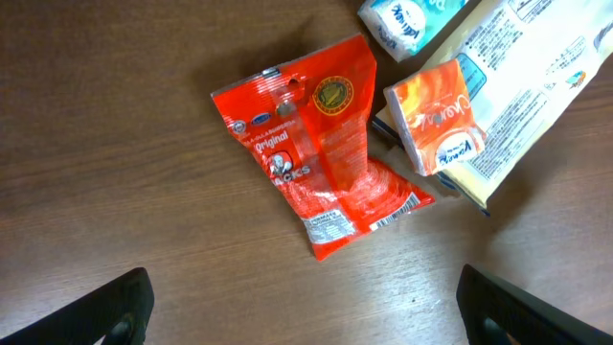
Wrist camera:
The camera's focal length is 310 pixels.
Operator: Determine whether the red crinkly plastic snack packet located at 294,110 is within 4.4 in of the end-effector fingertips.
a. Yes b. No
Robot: b. No
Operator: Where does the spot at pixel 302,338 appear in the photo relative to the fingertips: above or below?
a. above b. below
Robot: b. below
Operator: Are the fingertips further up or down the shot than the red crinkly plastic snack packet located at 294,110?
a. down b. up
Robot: a. down
